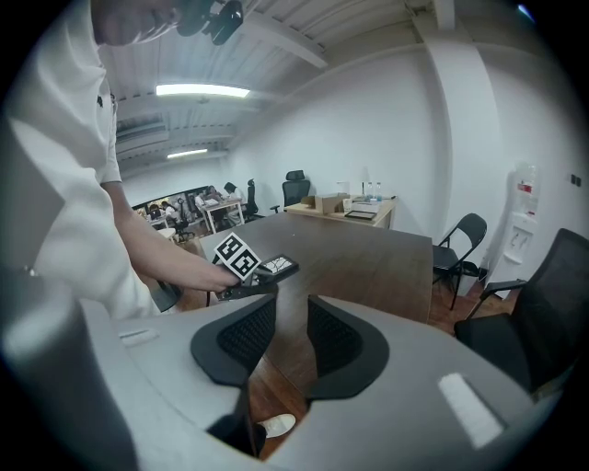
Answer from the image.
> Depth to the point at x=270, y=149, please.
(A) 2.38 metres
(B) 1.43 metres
A
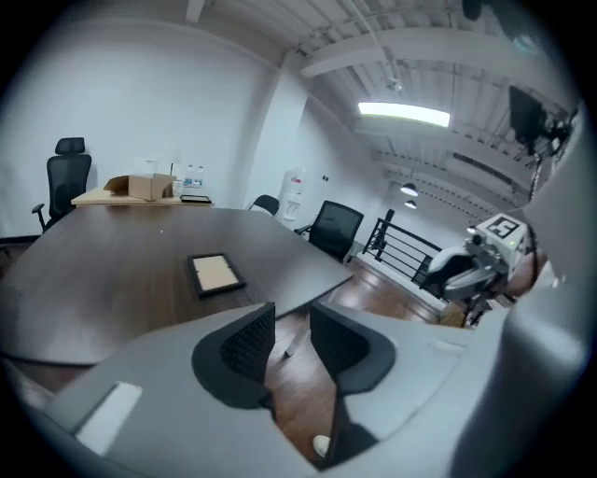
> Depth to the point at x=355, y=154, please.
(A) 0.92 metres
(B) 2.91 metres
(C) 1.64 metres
B
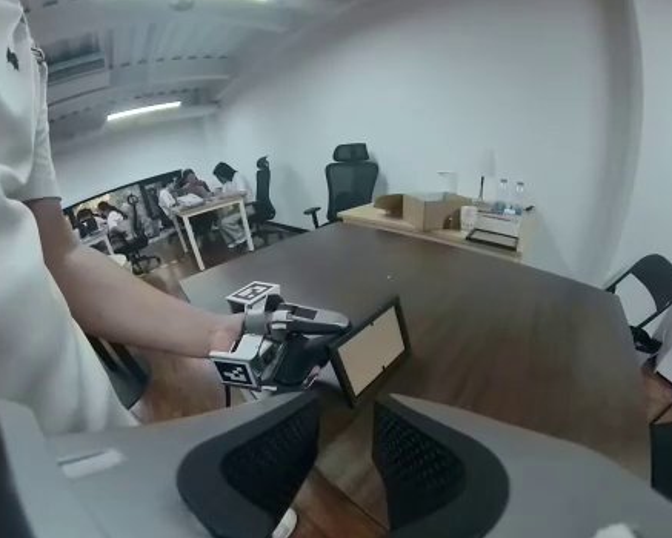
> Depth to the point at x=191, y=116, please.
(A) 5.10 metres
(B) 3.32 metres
B
